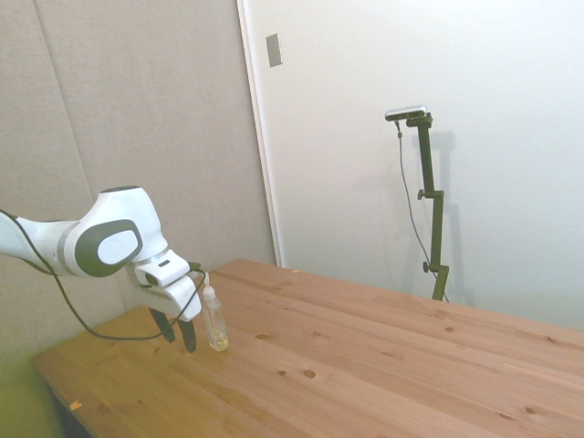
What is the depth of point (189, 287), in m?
0.655
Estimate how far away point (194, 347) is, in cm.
72.6
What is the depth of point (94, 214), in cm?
58.7
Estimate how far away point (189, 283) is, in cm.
65.7
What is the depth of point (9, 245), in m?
0.558
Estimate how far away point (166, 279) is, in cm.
62.9
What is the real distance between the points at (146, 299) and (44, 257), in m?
0.204
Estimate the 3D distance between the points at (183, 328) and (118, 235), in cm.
22.4
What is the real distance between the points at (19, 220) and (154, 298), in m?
0.259
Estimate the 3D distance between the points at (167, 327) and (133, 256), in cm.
23.6
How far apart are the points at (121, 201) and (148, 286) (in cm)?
16.9
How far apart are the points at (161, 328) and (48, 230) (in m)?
0.294
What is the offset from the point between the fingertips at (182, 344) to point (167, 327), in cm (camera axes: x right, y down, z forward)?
-3.6, -3.1, 1.7
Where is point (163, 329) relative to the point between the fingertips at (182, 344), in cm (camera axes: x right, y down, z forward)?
-4.2, -2.7, 1.1
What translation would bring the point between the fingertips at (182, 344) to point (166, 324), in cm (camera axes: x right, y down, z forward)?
-3.8, -3.7, 1.5
